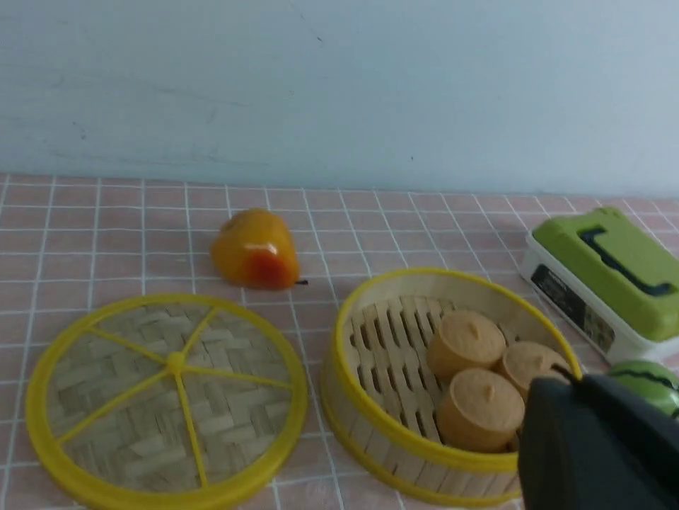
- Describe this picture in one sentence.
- A toy steamer basket holding three buns sits on a tiled surface beside its round woven lid, with a pear-shaped fruit and a green and white case nearby.
- Please estimate how far the steamer basket at pixel x=401, y=452 lies from the spot at pixel x=646, y=99. A rough figure will do. Say it as you would aloud.
- six hundred eighteen millimetres
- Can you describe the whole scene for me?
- Several toy-like items are set out on a pinkish-brown surface with a white grid pattern, in front of a plain pale wall. There is an open round basket with three tan buns inside, a woven lid lying flat, an orange-yellow pear-shaped fruit, and a green and white case. Part of a dark gripper shows at the lower right, next to a green rounded object.
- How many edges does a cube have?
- Twelve
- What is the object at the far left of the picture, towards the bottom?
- A round woven lid with a yellow rim
